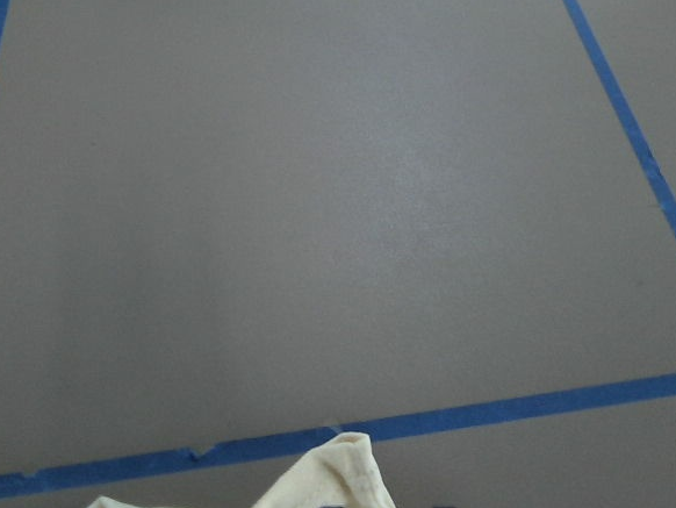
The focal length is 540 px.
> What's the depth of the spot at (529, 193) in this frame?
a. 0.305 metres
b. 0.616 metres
a. 0.305 metres
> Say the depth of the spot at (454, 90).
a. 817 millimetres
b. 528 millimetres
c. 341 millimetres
c. 341 millimetres
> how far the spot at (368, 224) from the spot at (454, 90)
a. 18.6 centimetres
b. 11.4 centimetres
b. 11.4 centimetres
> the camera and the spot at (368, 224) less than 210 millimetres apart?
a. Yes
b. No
b. No
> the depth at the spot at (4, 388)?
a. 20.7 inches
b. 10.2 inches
b. 10.2 inches
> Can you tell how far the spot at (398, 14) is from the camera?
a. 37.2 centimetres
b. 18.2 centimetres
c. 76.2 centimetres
a. 37.2 centimetres
